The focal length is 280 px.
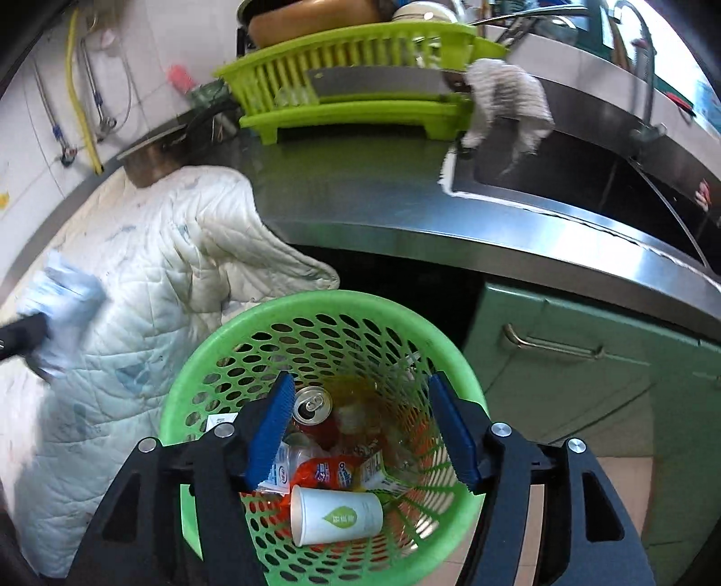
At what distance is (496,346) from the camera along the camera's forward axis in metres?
0.277

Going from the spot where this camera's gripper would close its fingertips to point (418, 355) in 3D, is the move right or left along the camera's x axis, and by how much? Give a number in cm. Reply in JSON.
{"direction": "right", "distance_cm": 5.0}

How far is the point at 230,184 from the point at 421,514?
0.405 m

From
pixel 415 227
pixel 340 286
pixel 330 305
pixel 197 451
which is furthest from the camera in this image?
pixel 340 286

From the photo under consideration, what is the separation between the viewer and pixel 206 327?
347 millimetres

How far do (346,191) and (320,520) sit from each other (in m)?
0.310

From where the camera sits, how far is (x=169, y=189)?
359 mm

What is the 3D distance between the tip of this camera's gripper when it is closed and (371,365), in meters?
0.182

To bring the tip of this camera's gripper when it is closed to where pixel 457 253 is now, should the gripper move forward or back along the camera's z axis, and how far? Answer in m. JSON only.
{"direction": "forward", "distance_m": 0.079}

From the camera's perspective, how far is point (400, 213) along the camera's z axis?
22.3cm

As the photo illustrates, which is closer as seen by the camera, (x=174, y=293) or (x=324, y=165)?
(x=174, y=293)

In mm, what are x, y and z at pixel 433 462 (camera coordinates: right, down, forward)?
(71, 150, 231)

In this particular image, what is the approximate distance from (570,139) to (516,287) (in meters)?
0.502

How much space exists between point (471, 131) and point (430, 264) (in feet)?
0.556

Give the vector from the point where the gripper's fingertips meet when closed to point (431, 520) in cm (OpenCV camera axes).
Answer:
(5.2, 12.0, 2.4)

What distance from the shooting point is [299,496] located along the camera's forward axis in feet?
0.675

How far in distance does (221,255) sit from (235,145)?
33.7cm

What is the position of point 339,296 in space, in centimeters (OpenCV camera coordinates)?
(-1.8, -0.9, 25.1)

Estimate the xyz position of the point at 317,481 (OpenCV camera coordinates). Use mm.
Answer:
(-45, 189, 255)

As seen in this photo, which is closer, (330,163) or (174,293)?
(174,293)

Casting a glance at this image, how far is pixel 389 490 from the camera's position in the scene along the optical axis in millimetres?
258

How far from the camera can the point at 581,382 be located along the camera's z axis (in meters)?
0.272

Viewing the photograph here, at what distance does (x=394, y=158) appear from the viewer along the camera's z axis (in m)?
0.297

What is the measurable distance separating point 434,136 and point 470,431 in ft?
1.255

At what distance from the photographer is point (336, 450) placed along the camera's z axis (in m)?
0.308

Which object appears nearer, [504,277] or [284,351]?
[504,277]

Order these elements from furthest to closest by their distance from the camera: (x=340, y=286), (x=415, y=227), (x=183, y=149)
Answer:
(x=183, y=149) > (x=340, y=286) > (x=415, y=227)
